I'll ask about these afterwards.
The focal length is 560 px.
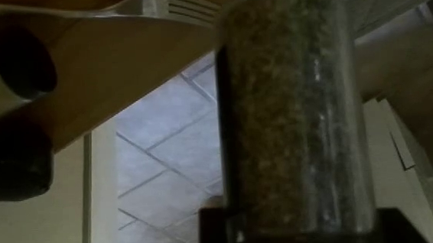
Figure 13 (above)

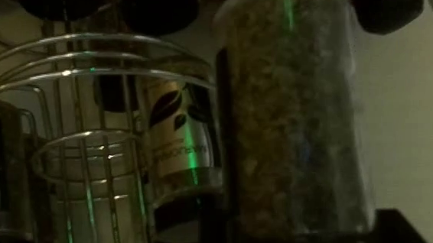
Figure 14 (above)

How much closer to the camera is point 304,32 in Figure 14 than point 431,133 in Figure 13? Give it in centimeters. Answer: 189.6
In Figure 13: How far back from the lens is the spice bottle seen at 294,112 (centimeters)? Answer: 15.5
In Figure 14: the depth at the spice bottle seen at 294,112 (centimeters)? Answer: 15.0
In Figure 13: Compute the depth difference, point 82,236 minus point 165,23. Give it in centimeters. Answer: 17.4
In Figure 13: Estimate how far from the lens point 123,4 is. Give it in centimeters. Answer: 34.6
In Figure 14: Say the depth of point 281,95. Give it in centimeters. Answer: 15.1
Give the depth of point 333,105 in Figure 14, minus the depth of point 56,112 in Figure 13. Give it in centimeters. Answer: -26.3
